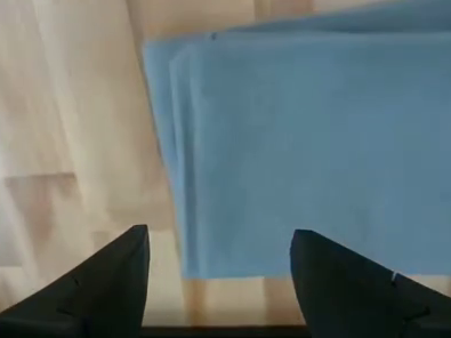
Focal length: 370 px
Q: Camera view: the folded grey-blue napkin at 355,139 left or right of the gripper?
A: right
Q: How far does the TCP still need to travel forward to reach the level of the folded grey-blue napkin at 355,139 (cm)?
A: 4.7
